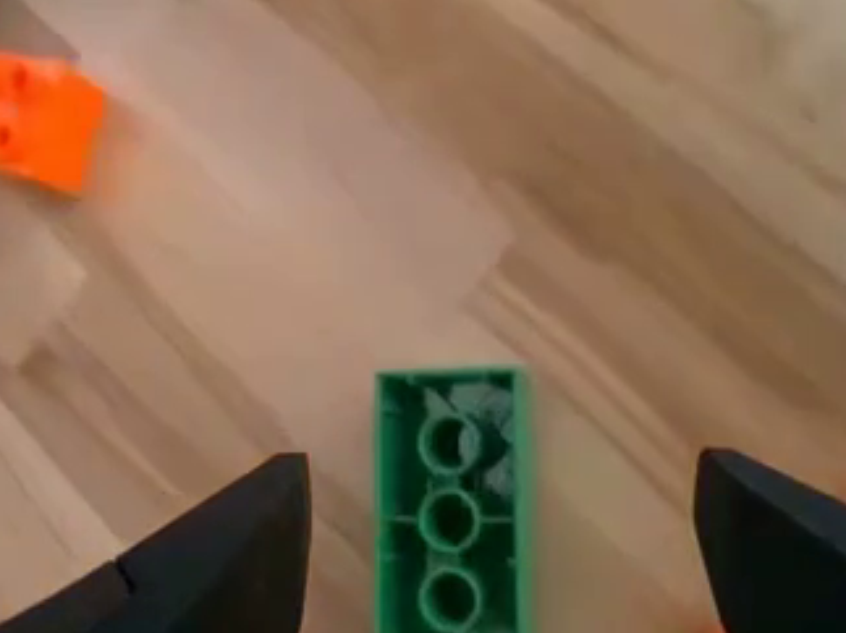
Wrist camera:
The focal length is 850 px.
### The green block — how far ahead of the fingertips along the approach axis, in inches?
2.7 inches

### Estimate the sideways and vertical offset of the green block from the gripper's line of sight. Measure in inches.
left 0.3 inches, down 2.0 inches

